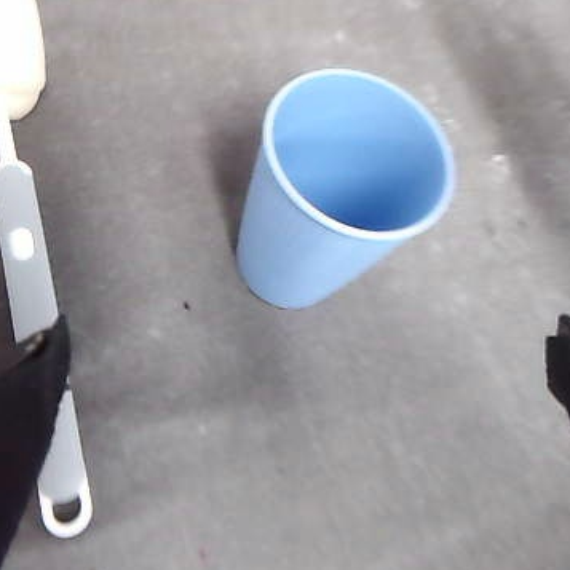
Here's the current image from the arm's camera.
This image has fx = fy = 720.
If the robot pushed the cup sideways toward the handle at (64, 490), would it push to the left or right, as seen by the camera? Left.
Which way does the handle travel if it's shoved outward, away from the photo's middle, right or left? Left.
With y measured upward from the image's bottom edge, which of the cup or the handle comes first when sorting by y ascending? The handle.
